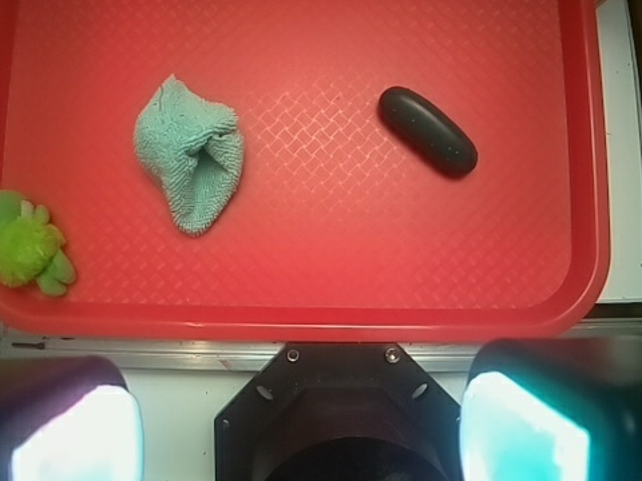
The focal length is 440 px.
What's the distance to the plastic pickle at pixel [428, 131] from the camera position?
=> 10.9 inches
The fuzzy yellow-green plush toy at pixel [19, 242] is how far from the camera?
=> 10.2 inches
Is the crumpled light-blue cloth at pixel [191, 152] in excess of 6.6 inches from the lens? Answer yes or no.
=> Yes
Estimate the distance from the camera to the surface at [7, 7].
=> 10.8 inches
